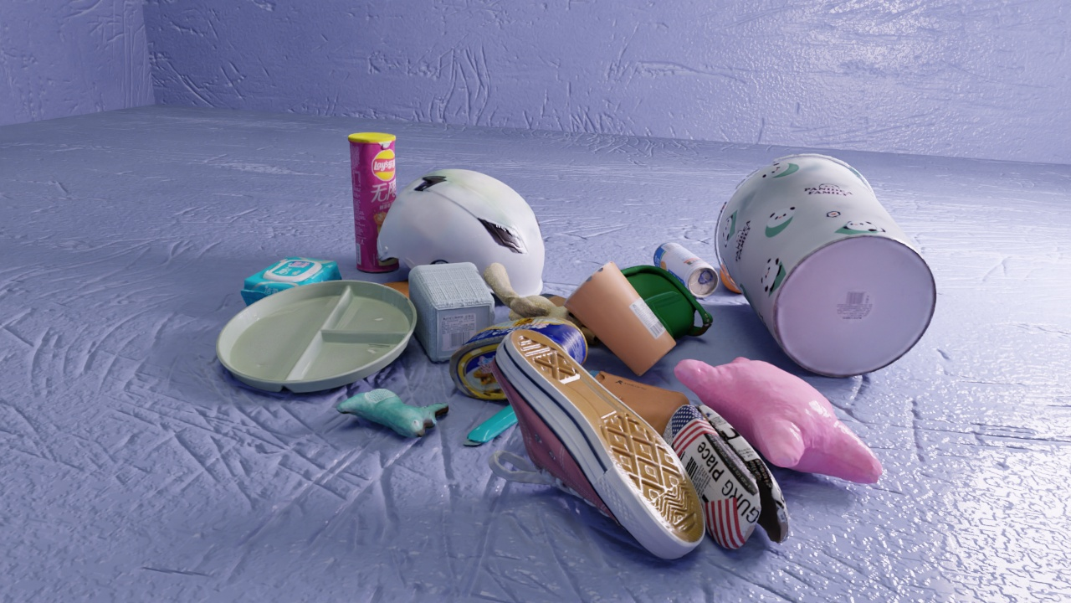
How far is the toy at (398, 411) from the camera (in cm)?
76.6
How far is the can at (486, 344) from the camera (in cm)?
81.5
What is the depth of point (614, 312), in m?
0.85
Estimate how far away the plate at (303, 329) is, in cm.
90.3
